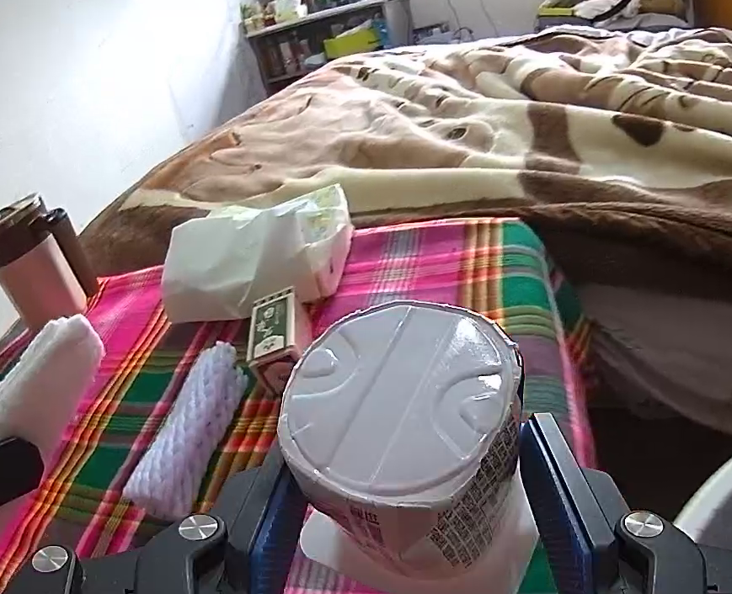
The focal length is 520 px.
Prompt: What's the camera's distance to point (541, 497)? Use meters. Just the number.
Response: 0.093

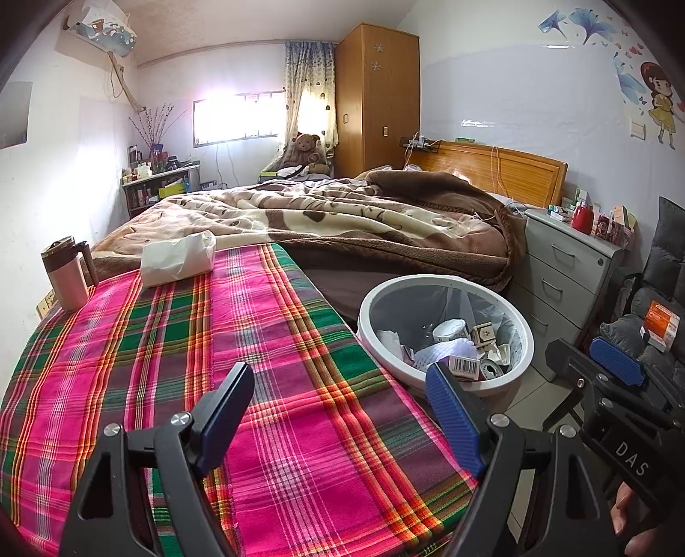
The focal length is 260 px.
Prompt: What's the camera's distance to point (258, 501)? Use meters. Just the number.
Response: 0.135

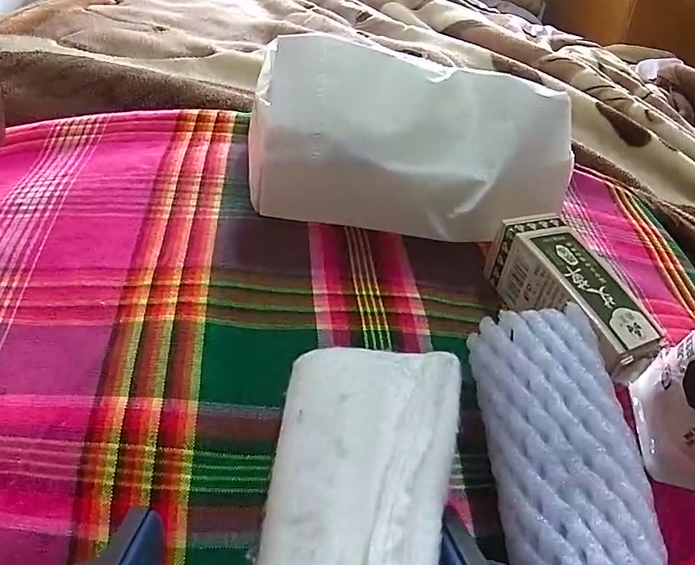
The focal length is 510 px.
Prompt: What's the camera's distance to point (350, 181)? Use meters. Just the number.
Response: 0.179

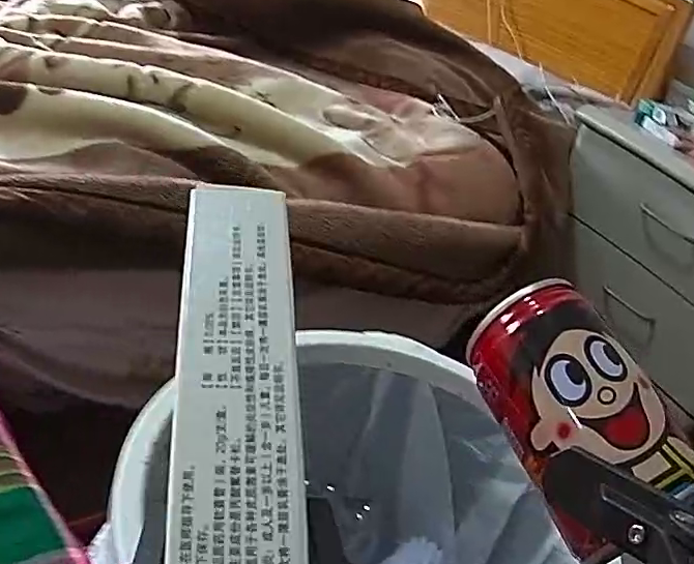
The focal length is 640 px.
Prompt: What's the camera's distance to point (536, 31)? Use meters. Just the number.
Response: 1.306

